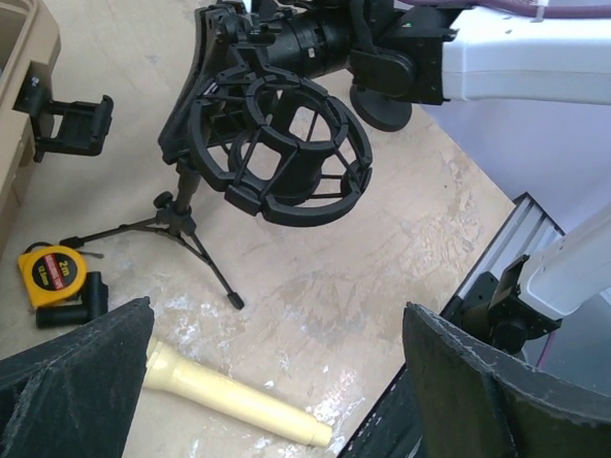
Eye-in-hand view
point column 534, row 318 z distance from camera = 48.3 centimeters.
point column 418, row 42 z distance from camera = 33.5 centimeters.
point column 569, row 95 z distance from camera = 31.3 centimeters.
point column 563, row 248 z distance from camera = 44.9 centimeters.
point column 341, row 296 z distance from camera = 56.1 centimeters.
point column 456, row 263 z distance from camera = 65.7 centimeters.
